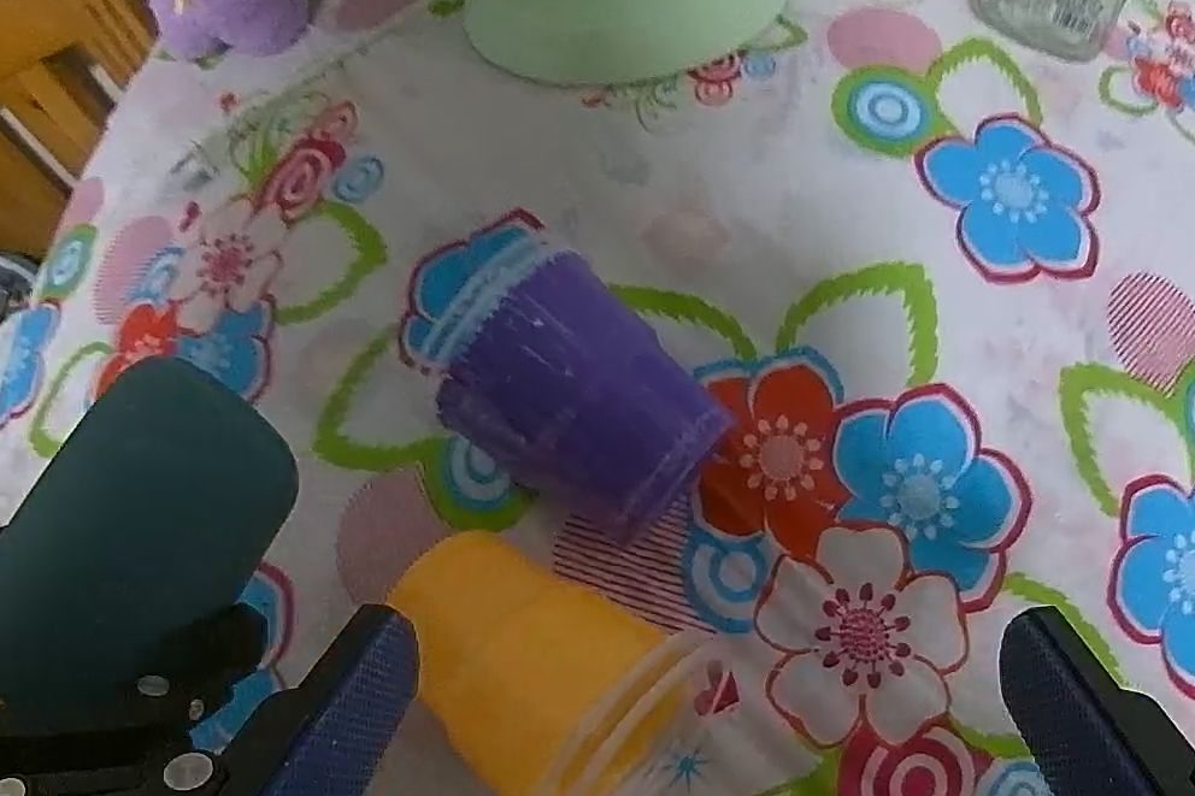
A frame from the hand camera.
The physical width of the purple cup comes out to 8.4 cm.
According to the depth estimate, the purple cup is 20.1 cm from the camera.
